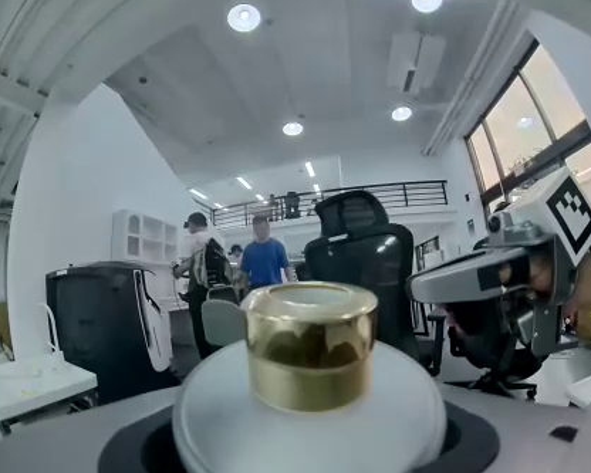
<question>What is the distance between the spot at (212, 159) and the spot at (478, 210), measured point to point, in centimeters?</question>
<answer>approximately 821.4 centimeters</answer>
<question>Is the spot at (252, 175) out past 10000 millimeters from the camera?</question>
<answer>no</answer>
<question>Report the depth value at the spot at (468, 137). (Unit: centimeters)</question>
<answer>approximately 488.1 centimeters</answer>
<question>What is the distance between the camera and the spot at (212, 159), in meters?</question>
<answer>approximately 7.270 meters</answer>
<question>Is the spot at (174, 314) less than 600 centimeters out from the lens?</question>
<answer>yes</answer>
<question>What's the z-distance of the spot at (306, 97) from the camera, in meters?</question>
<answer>approximately 5.577 meters</answer>
